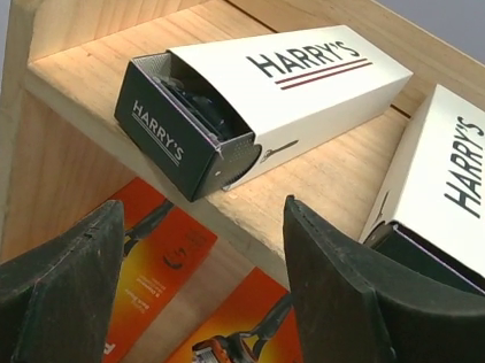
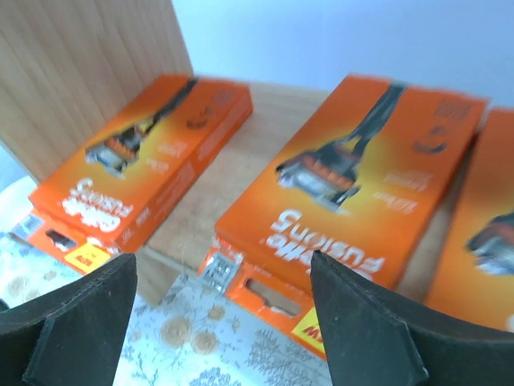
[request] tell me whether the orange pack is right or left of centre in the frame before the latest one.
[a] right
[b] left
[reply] b
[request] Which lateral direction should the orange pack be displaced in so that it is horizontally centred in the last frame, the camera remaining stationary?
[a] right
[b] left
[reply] b
